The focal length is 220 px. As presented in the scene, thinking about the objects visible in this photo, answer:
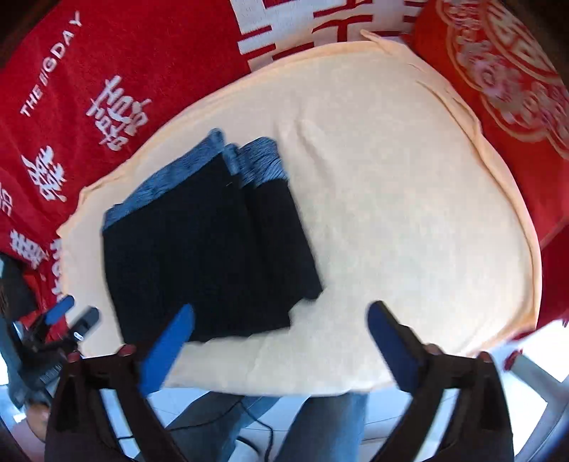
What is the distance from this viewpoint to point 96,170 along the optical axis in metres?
0.387

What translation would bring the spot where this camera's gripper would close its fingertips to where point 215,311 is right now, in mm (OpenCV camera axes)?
(-57, 24, 50)

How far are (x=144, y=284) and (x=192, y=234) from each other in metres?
0.095

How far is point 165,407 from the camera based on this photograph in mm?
922

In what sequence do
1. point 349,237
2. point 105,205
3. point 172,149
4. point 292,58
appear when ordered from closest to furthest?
point 349,237 < point 292,58 < point 172,149 < point 105,205

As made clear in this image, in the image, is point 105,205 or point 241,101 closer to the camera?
point 241,101

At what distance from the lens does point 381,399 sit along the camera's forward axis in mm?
627

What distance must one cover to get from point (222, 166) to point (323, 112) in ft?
0.522

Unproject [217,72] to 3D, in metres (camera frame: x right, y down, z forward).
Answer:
(-0.103, -0.281, 0.271)

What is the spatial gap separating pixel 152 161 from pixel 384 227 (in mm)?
417

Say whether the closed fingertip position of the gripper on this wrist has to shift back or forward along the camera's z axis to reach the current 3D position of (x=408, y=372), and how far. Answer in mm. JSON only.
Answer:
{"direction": "back", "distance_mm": 65}

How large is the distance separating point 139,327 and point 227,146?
23.8cm

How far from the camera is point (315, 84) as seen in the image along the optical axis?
255mm

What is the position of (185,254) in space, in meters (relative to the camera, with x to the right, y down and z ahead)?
(-0.090, 0.012, 0.196)

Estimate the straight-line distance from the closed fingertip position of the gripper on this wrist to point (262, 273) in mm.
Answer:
46

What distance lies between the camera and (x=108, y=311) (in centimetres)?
36.6

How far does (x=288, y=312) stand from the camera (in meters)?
0.171

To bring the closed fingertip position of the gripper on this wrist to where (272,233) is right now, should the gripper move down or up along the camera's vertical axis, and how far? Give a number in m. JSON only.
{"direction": "up", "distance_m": 0.044}

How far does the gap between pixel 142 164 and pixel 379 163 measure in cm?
43.8

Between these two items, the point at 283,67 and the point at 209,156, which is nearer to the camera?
the point at 209,156

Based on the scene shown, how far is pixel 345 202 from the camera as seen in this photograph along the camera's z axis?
8.70 inches

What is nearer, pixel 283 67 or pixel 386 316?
pixel 386 316

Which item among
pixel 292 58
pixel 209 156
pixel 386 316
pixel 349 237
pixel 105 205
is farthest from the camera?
pixel 105 205

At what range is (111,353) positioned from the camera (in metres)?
0.364

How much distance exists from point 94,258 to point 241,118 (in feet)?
1.570

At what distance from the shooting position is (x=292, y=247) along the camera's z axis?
183 mm

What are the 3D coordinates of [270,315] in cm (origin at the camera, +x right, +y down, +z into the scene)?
(-0.7, 5.8, 16.5)
